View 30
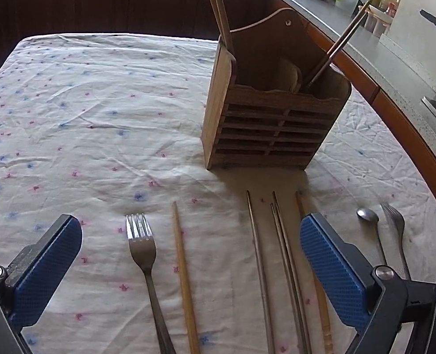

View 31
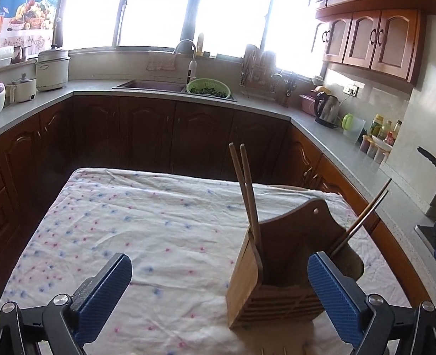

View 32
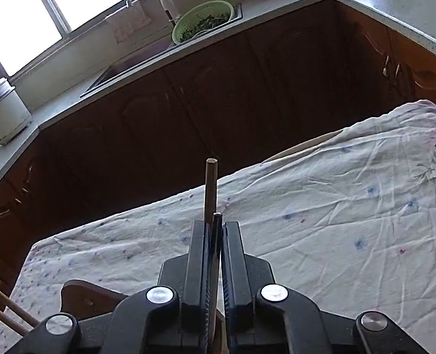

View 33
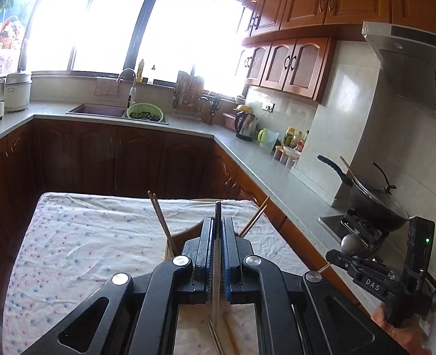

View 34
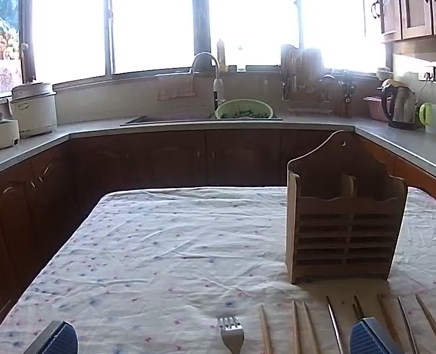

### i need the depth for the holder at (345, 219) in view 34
~377 mm

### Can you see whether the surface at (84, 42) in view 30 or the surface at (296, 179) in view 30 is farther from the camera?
The surface at (84, 42) in view 30

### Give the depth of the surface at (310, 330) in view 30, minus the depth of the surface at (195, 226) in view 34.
-349 mm

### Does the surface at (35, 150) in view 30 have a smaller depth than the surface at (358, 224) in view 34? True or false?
True

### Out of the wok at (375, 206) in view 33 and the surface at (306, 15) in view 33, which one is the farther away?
The surface at (306, 15) in view 33

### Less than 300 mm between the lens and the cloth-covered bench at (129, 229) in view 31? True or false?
False

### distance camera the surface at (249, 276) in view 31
~209 mm

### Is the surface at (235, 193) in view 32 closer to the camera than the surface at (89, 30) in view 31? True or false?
True

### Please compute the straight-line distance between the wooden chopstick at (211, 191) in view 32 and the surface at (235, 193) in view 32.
~328 mm

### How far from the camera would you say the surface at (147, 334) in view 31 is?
~219 mm

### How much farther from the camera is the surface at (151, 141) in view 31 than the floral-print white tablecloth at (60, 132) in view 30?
1059 mm

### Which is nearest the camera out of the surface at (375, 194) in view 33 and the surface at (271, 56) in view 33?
The surface at (375, 194) in view 33

